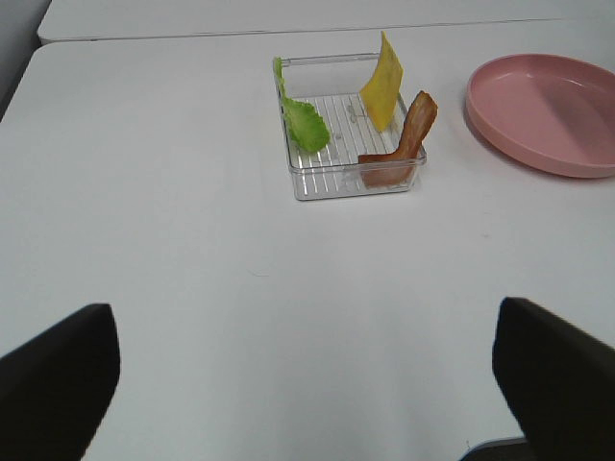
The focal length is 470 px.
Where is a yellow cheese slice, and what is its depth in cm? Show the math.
Pixel: (379, 95)
Edges: (372, 121), (390, 45)
Apparent size = √((390 − 372)² + (121 − 45)²) = 78 px
True size ≈ 8.6 cm
Distance from the camera = focal length × true size ÷ apparent size = 470 × 8.6 ÷ 78 = 51.8 cm
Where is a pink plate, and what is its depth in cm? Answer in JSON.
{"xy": [543, 108], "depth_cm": 57.7}
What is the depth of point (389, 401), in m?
0.349
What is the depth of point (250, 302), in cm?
40.2
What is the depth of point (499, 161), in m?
0.522
